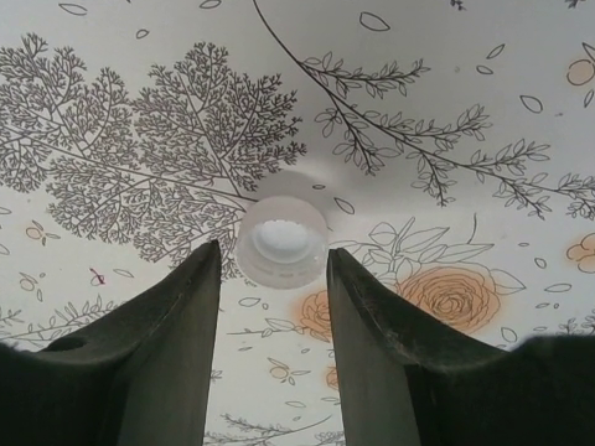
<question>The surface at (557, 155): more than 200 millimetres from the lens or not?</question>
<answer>no</answer>
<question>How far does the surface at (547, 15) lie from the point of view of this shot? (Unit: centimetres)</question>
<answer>12.4</answer>
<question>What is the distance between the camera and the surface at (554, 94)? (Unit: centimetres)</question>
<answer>13.7</answer>
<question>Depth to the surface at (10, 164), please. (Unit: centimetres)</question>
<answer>15.8</answer>
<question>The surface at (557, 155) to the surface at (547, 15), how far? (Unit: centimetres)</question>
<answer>4.3</answer>
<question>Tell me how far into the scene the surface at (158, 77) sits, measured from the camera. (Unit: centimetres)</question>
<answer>13.8</answer>
